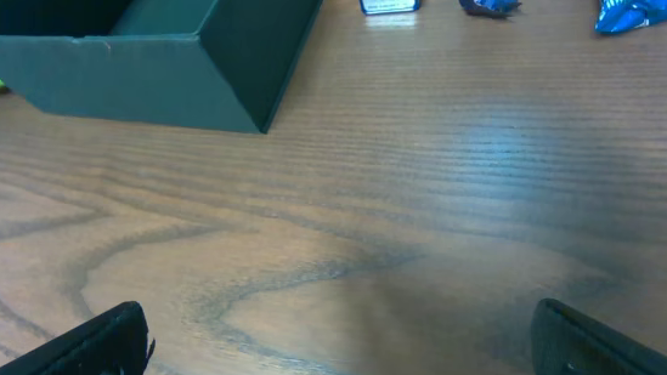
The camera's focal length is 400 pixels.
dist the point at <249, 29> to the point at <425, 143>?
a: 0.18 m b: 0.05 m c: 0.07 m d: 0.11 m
d
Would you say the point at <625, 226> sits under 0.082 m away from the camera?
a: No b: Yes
a
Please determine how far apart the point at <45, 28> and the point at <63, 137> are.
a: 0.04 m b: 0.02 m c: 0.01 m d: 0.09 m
d
